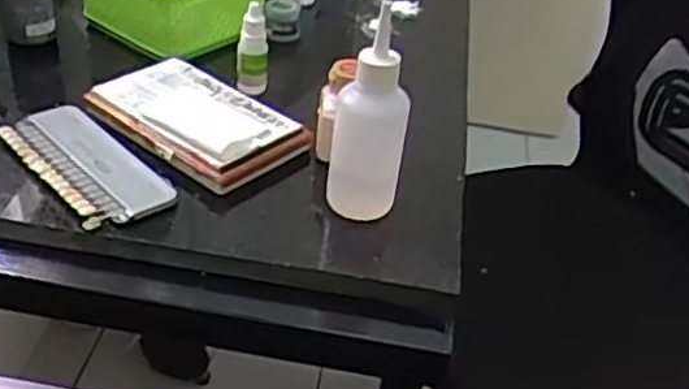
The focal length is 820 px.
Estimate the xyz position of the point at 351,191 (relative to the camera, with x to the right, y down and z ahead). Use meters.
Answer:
(0.005, -0.002, 0.554)

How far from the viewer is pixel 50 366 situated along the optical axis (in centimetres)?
78.6

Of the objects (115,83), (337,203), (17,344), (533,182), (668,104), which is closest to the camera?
(337,203)

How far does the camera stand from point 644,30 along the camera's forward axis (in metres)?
1.160

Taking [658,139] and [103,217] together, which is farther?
[658,139]

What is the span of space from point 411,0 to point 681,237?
1.777 ft

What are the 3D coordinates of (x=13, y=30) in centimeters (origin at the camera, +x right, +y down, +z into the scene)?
(-28.7, -14.2, 71.0)

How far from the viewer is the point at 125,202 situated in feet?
1.798

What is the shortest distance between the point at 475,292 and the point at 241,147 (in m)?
0.562

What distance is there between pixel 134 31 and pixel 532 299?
61.2 cm

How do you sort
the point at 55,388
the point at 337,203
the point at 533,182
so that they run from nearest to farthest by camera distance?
the point at 55,388 → the point at 337,203 → the point at 533,182

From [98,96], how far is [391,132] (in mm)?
247

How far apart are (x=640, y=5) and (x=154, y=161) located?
2.670 ft

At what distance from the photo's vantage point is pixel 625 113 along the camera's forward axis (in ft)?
4.051

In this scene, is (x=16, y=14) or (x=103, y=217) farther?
(x=16, y=14)

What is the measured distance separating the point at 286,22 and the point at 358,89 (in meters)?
0.290

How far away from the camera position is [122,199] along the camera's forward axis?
551 mm

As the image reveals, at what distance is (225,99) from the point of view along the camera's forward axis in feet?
2.109

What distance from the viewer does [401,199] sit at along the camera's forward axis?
1.950ft

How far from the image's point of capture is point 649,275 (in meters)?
1.104

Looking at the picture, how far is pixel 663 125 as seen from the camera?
1.144m

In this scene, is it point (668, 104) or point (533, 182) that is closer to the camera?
point (668, 104)

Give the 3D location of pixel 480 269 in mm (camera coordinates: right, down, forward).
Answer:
(178, 99, 1081)
